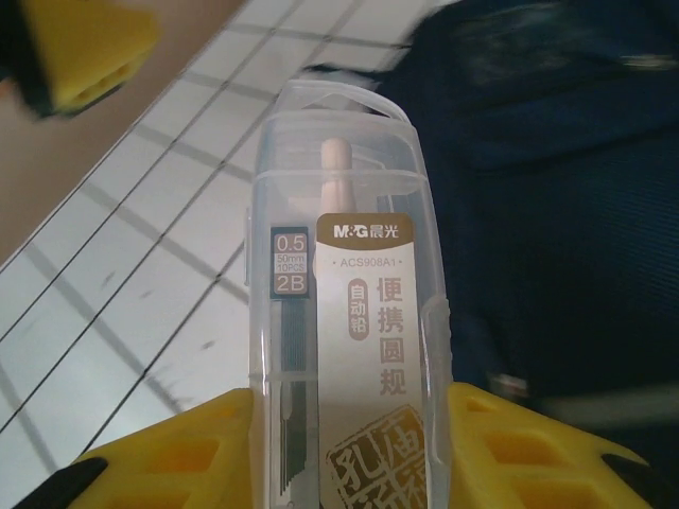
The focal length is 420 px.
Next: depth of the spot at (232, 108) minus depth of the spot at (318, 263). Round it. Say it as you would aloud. Sixteen inches.
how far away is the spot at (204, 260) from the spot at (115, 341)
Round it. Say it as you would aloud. Four inches.
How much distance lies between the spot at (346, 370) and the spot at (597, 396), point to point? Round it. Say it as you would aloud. Four inches.
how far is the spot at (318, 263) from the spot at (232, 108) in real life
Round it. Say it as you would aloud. Eighteen inches.
